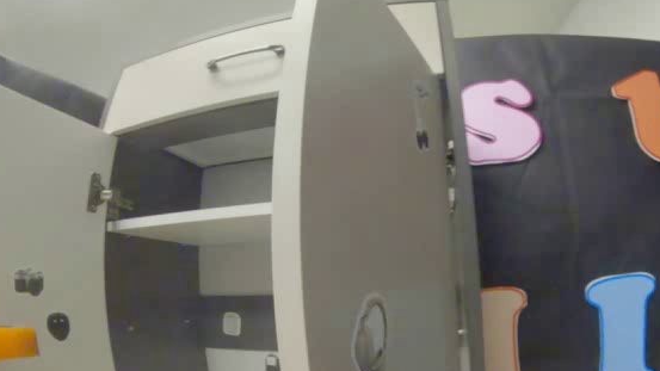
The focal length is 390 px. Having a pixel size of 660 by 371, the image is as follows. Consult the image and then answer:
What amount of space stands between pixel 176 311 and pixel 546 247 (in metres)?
0.690

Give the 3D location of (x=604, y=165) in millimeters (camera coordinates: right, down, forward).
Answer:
(509, -66, 592)

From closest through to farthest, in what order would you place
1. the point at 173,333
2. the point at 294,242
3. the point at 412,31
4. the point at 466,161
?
the point at 294,242 < the point at 466,161 < the point at 412,31 < the point at 173,333

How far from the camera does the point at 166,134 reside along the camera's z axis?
0.540 metres

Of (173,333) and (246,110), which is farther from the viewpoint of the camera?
(173,333)

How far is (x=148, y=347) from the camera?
53.5cm

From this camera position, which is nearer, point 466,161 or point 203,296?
point 466,161

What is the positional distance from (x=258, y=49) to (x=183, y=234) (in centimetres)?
33.1

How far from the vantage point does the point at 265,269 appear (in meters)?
0.696

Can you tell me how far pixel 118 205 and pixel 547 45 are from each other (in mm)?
936

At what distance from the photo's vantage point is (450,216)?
344mm

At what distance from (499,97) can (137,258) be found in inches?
29.99

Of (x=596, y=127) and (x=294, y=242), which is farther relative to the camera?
(x=596, y=127)

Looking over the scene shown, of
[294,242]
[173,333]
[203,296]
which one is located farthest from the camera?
[203,296]

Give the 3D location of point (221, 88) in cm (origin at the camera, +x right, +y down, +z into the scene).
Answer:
(-14.6, -14.4, 47.6)

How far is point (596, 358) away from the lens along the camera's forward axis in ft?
1.599

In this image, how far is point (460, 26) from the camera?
198.5 centimetres

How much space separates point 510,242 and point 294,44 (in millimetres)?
593

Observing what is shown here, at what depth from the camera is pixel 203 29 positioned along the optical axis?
1.918m

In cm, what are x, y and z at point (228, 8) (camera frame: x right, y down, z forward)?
(-58.6, -105.5, 178.1)

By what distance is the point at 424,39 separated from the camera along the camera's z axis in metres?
0.426

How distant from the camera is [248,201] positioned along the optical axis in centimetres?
71.9

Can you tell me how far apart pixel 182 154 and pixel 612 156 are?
81.0 cm
